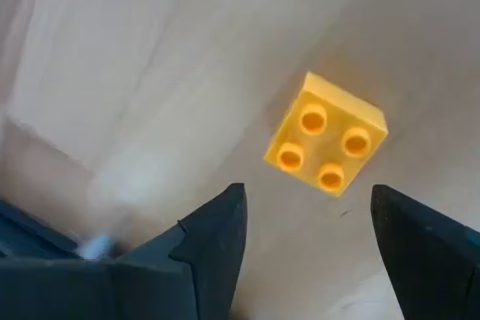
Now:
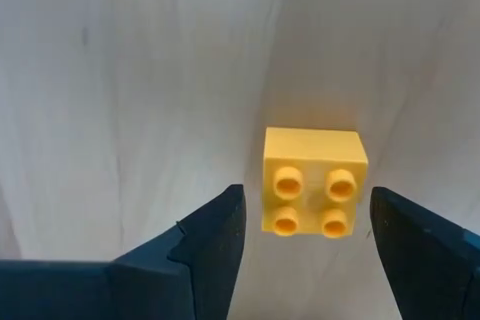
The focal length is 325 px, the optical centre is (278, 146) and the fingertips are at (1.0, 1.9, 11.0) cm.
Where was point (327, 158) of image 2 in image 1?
[354, 114]
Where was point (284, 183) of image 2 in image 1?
[310, 118]
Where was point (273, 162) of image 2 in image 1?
[308, 96]
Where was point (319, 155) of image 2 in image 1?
[348, 109]
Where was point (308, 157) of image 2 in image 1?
[338, 105]
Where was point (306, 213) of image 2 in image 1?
[311, 159]
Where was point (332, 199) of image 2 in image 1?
[343, 151]
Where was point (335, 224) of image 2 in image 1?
[333, 178]
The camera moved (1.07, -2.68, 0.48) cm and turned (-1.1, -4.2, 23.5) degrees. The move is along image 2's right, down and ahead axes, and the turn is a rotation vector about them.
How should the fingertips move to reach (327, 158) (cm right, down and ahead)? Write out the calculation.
Same point in image 1: (354, 114)
Lens distortion: small
Corrected for the turn = (354, 114) rotated by (1.1, 4.2, -23.5) degrees = (358, 74)
Shift in y = 74 - 158 = -84 px
Pixels from centre = 74 - 146 = -72 px
Depth = (focal length * move down - pixels from centre * move ahead) / shift = (325 * (-2.68) - (-72) * 0.48) / (-84) = (-871 - (-34.56)) / (-84) = -836.44 / (-84) = 10.0 cm
Right of the camera = (x - centre x) * depth / focal length = (327 - 278) * 10.0 / 325 = 1.5 cm
Down from the camera = (y - centre y) * depth / focal length = (158 - 146) * 10.0 / 325 = 0.4 cm
Offset = (right, down, depth) - fingertips = (1.5, 0.4, 10.0) - (1.0, 1.9, 11.0) = (0.5, -1.5, -1.0) cm
Would closing now pinch that exact spot? maybe
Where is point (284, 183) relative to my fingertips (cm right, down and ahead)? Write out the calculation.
Same point in image 1: (310, 118)
Lens distortion: small
Corrected for the turn = (310, 118) rotated by (1.1, 4.2, -23.5) degrees = (318, 96)
Shift in y = 96 - 183 = -87 px
Pixels from centre = 96 - 146 = -50 px
Depth = (focal length * move down - pixels from centre * move ahead) / shift = (325 * (-2.68) - (-50) * 0.48) / (-87) = (-871 - (-24)) / (-87) = -847 / (-87) = 9.7 cm
Right of the camera = (x - centre x) * depth / focal length = (284 - 278) * 9.7 / 325 = 0.2 cm
Down from the camera = (y - centre y) * depth / focal length = (183 - 146) * 9.7 / 325 = 1.1 cm
Offset = (right, down, depth) - fingertips = (0.2, 1.1, 9.7) - (1.0, 1.9, 11.0) = (-0.8, -0.8, -1.3) cm
Would closing now pinch that exact spot? maybe
